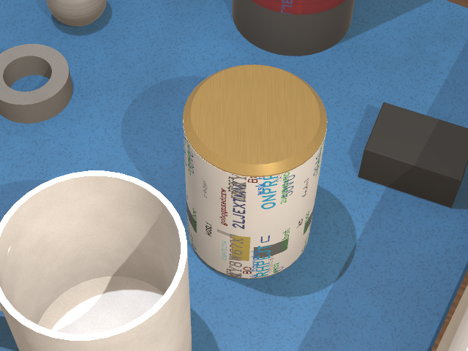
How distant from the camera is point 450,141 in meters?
0.542

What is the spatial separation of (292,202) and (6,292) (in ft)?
0.495

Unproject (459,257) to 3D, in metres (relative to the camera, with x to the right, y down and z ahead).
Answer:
(0.135, 0.049, 0.529)

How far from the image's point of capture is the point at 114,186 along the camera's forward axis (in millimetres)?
437

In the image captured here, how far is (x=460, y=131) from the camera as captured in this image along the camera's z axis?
0.546 meters

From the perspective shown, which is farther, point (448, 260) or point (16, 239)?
point (448, 260)

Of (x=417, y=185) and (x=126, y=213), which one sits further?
(x=417, y=185)

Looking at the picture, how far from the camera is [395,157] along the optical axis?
0.534 meters

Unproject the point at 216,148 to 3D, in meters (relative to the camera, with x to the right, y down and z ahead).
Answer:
(-0.009, -0.014, 0.435)

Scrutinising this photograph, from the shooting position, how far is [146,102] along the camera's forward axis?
0.596m

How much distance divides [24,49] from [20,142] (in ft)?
0.222

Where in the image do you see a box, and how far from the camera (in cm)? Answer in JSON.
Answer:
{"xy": [416, 154], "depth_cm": 53.5}

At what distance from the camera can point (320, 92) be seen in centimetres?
60.4

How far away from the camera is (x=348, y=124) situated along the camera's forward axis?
58.7 centimetres

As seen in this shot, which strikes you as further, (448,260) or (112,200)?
(448,260)

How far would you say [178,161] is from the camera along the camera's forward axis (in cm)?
56.7

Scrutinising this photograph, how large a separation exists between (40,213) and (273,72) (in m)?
0.140

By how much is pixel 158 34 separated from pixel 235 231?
0.705 ft
